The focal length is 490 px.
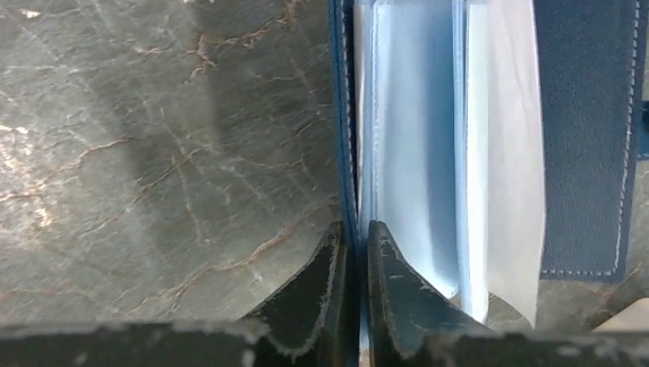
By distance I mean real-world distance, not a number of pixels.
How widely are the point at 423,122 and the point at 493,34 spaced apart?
0.033 meters

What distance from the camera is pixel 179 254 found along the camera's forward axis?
164mm

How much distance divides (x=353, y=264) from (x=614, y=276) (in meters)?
0.109

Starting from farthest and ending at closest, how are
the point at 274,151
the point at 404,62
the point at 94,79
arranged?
1. the point at 274,151
2. the point at 94,79
3. the point at 404,62

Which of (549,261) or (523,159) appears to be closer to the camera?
(523,159)

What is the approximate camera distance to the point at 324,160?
175 mm

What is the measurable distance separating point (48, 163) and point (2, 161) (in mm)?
11

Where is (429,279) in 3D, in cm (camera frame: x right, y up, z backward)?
(3.0, -2.7, -13.7)

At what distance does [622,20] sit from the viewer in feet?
0.456

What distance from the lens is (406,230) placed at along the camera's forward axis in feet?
0.444

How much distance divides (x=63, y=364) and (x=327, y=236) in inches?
3.78

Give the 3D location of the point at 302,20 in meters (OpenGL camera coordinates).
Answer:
(-0.007, 0.054, -0.162)

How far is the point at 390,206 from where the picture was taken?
0.134 metres

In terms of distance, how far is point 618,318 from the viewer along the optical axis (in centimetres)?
25.2

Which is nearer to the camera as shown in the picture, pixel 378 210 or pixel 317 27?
pixel 378 210

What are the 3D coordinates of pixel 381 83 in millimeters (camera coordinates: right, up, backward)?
(15, 26, -124)

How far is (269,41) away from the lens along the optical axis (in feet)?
0.523

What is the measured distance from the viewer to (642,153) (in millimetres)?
159

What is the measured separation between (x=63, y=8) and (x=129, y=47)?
0.018 m

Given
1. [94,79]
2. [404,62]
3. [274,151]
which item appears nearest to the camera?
[404,62]

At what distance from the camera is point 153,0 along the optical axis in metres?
0.145

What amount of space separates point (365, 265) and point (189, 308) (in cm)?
7.9
